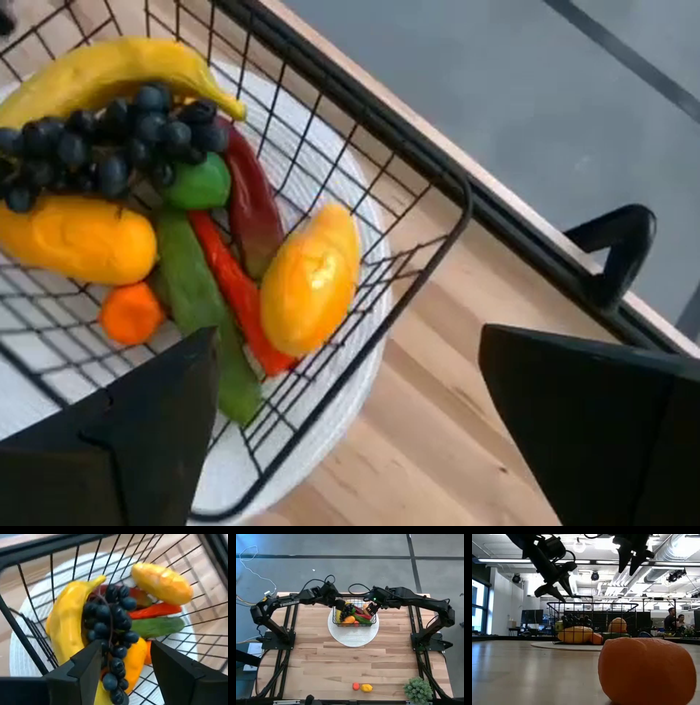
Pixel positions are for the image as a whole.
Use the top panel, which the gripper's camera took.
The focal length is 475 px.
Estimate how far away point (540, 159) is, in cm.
143.1
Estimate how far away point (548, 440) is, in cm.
8.4
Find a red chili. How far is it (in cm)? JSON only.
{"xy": [244, 278], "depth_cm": 33.3}
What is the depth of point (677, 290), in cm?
139.6
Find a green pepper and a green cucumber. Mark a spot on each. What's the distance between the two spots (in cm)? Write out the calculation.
Green pepper: at (200, 181), depth ≈ 31.6 cm
Green cucumber: at (192, 298), depth ≈ 31.5 cm
Difference in the image plane ≈ 7.8 cm
Depth difference = 31.6 − 31.5 = 0.1 cm
Total distance = √(difference in the image plane² + depth difference²) = √(7.8² + 0.1²) = 7.8 cm
